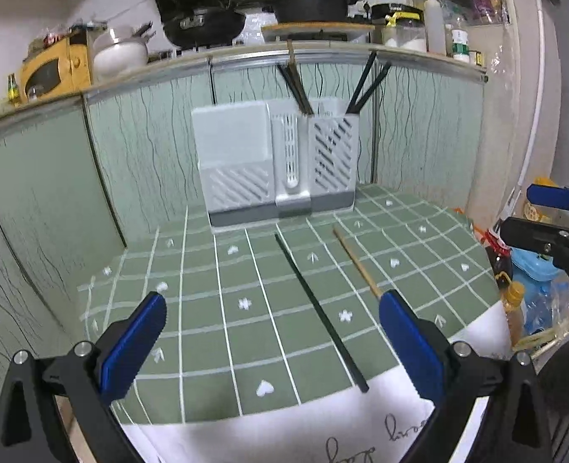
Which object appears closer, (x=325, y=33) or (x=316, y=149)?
(x=316, y=149)

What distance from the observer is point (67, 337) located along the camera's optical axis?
0.488 meters

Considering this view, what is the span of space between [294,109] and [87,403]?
0.431m

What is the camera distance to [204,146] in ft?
1.106

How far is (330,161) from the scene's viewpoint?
14.59 inches

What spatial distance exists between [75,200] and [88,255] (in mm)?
179

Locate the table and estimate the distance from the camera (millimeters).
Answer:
[196,324], 248 millimeters

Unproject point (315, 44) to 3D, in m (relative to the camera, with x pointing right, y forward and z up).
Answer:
(0.090, 0.549, 0.490)

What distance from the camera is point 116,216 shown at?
2.633 ft

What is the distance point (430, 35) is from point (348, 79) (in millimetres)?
397

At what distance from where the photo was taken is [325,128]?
340 millimetres

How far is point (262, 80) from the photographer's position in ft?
1.977

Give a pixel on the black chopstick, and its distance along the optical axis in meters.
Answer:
(320, 310), 0.258 meters

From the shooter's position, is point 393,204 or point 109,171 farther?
point 109,171

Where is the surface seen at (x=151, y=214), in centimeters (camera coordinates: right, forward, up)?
(-45.6, 80.8, 5.5)

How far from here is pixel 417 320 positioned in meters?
0.085

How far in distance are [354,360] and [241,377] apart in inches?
4.02

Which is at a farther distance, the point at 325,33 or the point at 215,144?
the point at 325,33

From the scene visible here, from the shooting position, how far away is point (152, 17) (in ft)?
2.720

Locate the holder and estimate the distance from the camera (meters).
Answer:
(275,164), 0.360 meters
